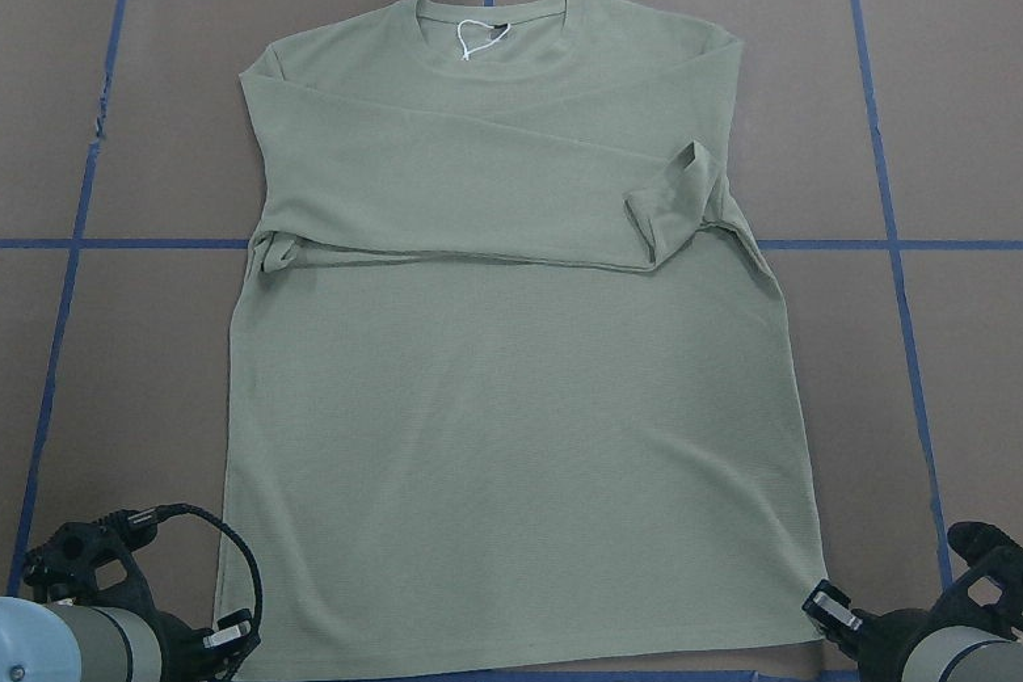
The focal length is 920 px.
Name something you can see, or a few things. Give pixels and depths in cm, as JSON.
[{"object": "olive green long-sleeve shirt", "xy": [569, 424], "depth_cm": 83.5}]
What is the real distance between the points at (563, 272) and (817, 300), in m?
0.247
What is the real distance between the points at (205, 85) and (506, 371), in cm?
45.1
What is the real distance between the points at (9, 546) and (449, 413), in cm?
39.5
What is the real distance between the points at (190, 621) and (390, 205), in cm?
42.2
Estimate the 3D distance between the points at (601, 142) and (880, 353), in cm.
34.2
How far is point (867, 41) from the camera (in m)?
0.989
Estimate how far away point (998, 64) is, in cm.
98.2
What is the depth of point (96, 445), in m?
0.823
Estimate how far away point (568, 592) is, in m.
0.782
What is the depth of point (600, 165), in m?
0.925
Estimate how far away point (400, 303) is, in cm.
87.5
